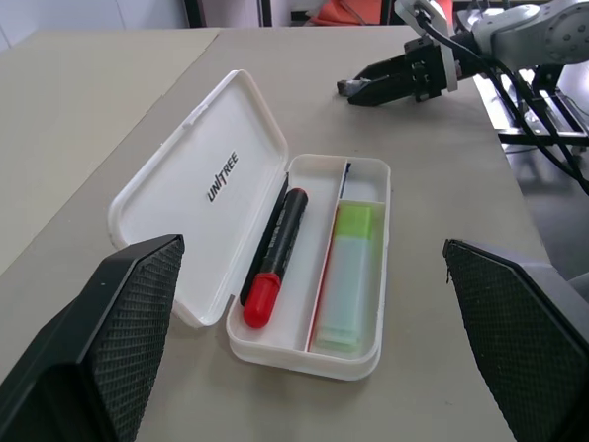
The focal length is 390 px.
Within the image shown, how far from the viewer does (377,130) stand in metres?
0.418

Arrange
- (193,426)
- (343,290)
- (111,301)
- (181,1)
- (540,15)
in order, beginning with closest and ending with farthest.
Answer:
(111,301) → (193,426) → (343,290) → (540,15) → (181,1)

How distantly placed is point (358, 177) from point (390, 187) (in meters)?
0.029

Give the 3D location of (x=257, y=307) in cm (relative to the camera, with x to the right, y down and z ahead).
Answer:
(-2.2, 5.2, 23.2)

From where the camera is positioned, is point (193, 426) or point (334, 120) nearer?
point (193, 426)

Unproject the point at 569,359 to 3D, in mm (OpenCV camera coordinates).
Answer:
(43, 22, 60)

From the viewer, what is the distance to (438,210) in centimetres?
31.5

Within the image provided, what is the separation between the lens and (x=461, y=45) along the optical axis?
1.277 feet

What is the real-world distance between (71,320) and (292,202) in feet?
0.793

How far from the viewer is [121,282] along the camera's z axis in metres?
0.068

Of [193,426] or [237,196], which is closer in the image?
[193,426]

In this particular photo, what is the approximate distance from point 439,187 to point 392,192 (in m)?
0.042

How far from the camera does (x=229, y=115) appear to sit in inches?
11.07

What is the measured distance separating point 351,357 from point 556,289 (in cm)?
16.3

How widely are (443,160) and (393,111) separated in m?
0.109

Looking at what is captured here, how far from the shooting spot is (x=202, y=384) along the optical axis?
0.720ft

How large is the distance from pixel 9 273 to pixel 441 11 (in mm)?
454

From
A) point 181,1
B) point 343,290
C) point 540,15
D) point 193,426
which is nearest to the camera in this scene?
point 193,426

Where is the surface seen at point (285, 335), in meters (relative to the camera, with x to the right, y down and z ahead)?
(-0.005, 0.068, 0.229)

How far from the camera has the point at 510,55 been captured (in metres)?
0.391

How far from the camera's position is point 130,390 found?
67 millimetres

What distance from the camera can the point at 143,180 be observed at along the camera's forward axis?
19.7 centimetres

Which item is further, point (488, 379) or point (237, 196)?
point (237, 196)
